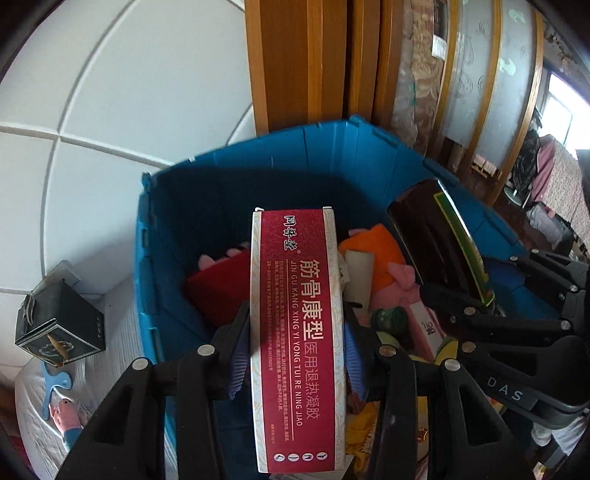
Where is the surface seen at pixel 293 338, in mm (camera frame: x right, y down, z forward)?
(0, 41, 99)

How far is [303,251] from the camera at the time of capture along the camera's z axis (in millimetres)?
117

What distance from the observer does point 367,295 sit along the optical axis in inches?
12.31

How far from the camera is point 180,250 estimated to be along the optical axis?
0.284 metres

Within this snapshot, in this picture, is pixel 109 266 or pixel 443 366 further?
pixel 109 266

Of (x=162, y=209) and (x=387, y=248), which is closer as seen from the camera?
(x=162, y=209)

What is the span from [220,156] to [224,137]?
21.6cm

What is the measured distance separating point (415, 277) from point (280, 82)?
1.467 feet

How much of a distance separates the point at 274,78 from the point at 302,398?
0.494 metres

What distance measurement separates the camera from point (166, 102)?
33.8cm

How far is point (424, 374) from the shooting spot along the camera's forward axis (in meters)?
0.065

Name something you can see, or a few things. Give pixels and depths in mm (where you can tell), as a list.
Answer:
- small green jar (391, 319): 271 mm
- long red medicine box (297, 332): 100 mm
- bottle (439, 244)
- blue plastic bin (325, 159): 419 mm
- black box (55, 325)

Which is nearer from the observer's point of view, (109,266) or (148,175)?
(148,175)

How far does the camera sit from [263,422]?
0.270ft

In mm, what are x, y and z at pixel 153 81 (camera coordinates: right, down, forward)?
(-276, -330, 288)

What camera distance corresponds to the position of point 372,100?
0.522 metres

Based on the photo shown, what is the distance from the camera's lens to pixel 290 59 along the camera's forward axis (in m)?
0.343

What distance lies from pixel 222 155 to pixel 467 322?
0.363 m
